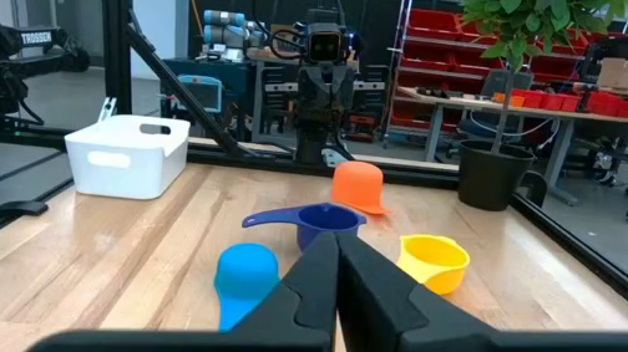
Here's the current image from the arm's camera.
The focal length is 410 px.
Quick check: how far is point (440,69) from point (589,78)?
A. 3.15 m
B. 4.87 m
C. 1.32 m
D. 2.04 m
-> C
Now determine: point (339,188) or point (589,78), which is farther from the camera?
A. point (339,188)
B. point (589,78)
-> B
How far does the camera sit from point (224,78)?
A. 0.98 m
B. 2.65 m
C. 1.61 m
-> B
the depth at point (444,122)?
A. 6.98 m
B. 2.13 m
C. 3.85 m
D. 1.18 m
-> C
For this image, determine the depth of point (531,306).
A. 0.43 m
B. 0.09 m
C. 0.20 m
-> A
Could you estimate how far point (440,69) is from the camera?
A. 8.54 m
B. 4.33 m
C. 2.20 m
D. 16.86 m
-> B
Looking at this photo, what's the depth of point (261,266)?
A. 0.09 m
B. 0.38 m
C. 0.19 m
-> B
